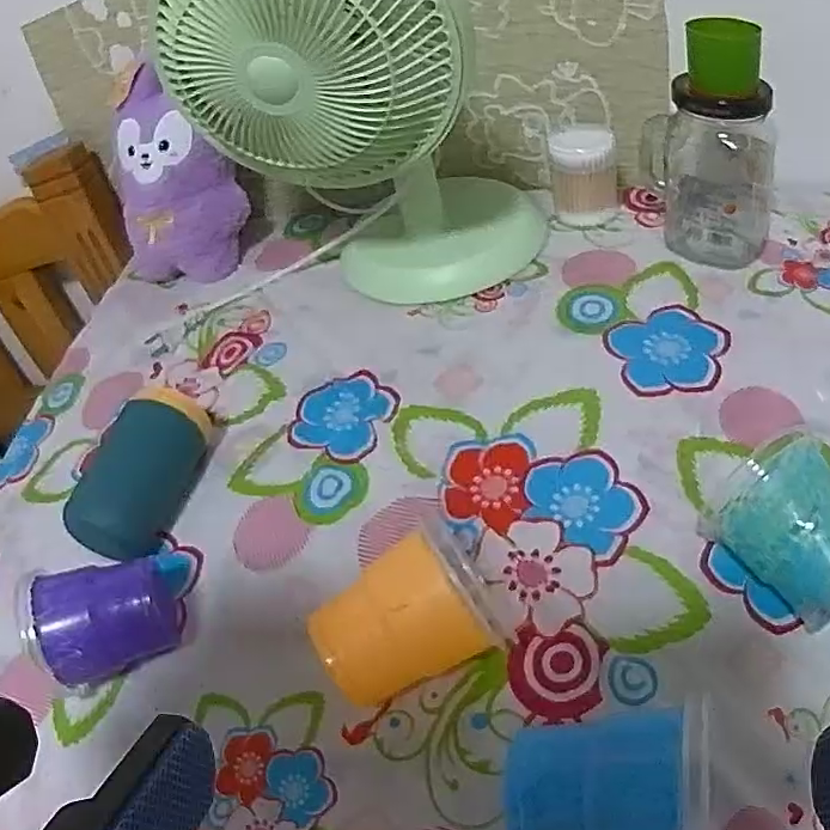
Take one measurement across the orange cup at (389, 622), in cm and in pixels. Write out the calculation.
True span ≈ 5.8 cm
Edges: (357, 577), (429, 680)
Apparent span = √((429 − 357)² + (680 − 577)²) = 126 px
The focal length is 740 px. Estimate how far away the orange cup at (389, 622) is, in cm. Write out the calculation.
Depth = focal length × true span ÷ apparent span = 740 × 5.8 ÷ 126 = 34.1 cm
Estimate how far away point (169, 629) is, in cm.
37.0
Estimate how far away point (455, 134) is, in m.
0.607
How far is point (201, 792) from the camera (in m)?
0.106
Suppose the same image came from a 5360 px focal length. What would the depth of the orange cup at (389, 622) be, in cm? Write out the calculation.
Depth = focal length × true span ÷ apparent span = 5360 × 5.8 ÷ 126 = 246.7 cm
